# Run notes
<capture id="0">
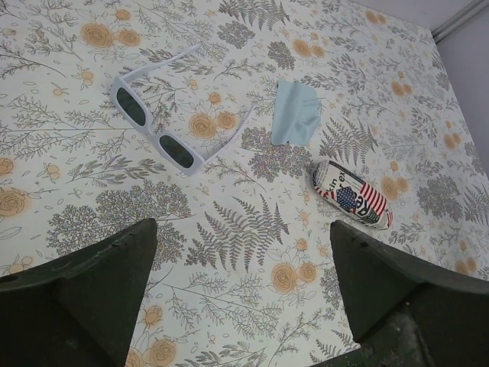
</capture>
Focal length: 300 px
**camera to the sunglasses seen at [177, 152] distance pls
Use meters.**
0.366 meters

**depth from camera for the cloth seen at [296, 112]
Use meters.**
0.503 meters

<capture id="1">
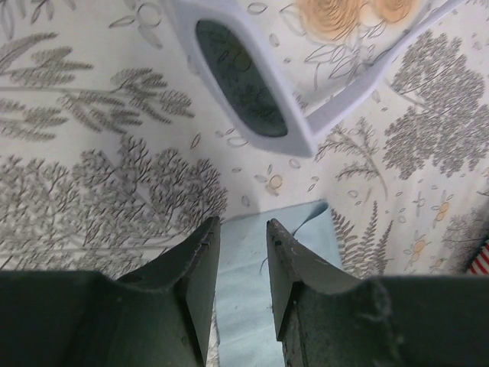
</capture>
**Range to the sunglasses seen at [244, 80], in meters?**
0.133 meters

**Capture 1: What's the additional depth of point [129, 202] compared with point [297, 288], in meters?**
0.065 meters

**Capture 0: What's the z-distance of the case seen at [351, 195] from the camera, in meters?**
0.452 meters

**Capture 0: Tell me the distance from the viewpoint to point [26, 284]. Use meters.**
0.066 meters

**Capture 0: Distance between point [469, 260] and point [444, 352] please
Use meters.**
0.674 meters

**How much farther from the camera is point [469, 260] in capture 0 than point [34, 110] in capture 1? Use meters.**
0.488 meters

